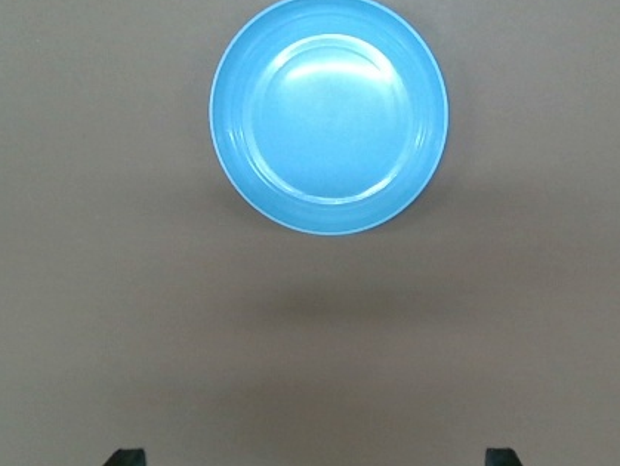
[request] The empty blue plate seen at (327,114) — depth, in mm? Format: JSON
[reply] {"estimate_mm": 494}
[request] Where along the depth axis is point (49,92), counting from the camera, in mm? Format: JSON
[reply] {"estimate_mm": 515}
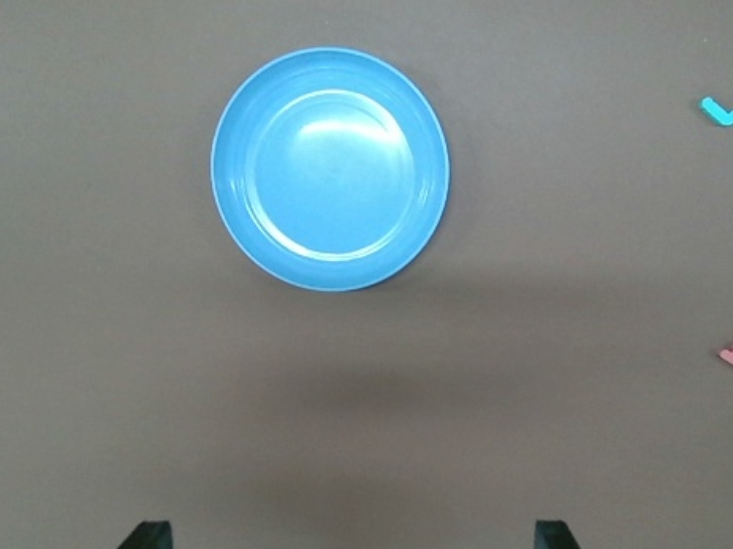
[request] The blue plate seen at (330,170) — depth, in mm? Format: JSON
[reply] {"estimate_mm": 530}
[request] Where along the depth axis is point (409,111), counting from the camera, in mm? Format: JSON
[reply] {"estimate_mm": 509}
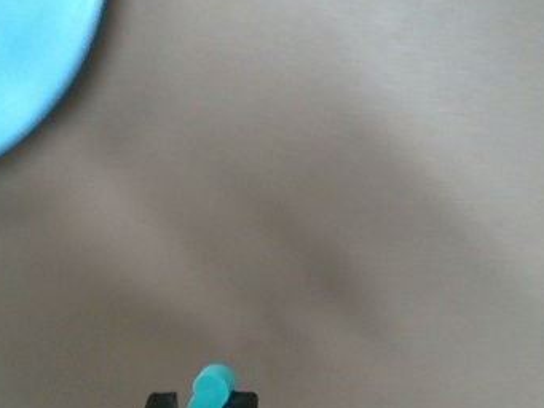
[request] Point (415,215) — depth, in mm? Format: JSON
[reply] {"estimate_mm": 257}
[request] Where along the depth axis is point (350,290), counting from the camera, in mm? Format: JSON
[reply] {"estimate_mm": 266}
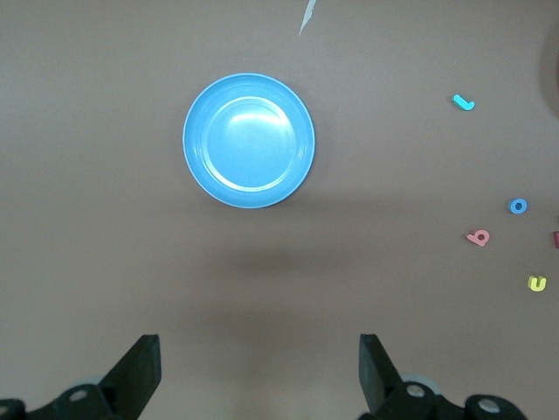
[request] Point (410,156) — depth, in mm? Format: JSON
[reply] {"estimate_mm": 523}
[request] Where along the depth axis is the blue plate seen at (250,141), counting from the camera, in mm? Format: JSON
[reply] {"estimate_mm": 522}
